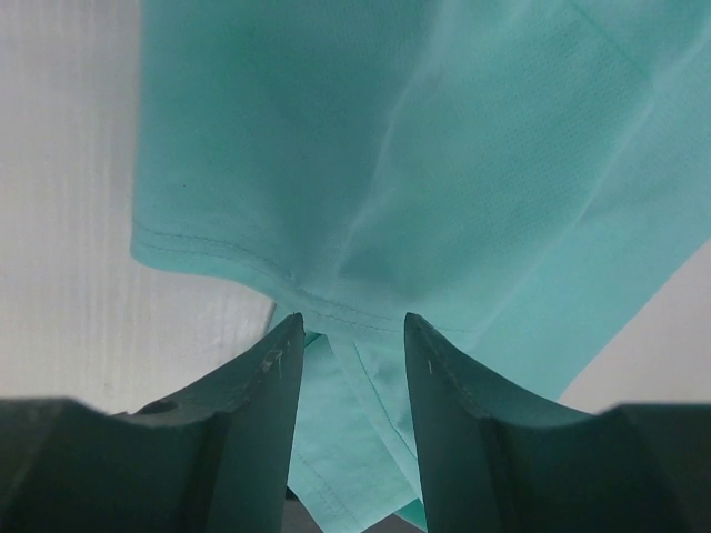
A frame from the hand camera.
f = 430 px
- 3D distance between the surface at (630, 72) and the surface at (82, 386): 0.259 m
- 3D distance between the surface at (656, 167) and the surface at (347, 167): 0.118 m
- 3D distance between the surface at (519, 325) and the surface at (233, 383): 0.157 m
